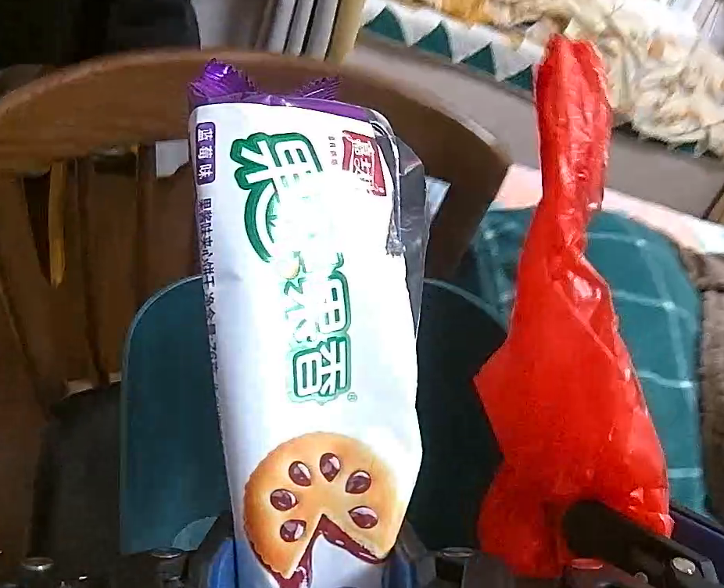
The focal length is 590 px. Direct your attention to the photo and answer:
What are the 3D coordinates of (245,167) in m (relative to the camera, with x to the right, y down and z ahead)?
(-0.022, -0.025, 0.110)

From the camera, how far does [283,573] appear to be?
0.353 feet

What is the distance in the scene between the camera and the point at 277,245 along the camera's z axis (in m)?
0.110

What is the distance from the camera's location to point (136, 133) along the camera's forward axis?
407mm

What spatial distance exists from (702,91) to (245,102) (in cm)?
197.3

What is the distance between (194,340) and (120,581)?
9.27 inches

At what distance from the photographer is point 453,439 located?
1.264 ft

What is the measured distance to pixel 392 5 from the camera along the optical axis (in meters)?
1.300

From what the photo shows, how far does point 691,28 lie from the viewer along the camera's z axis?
1632 millimetres

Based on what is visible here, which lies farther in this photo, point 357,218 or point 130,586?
point 357,218

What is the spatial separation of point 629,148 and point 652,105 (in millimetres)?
184

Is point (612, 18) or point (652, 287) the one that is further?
point (612, 18)

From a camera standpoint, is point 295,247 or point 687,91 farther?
point 687,91

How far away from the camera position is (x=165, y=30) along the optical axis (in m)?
0.671

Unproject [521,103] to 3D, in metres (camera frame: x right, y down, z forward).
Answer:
(0.449, -0.545, 1.554)

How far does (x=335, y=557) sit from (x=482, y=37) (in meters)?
1.489

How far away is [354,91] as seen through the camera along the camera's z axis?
449mm

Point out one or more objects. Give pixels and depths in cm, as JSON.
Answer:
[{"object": "wooden chair", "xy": [20, 123], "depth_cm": 34.0}, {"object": "biscuit wrapper", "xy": [310, 349], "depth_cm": 11.6}]
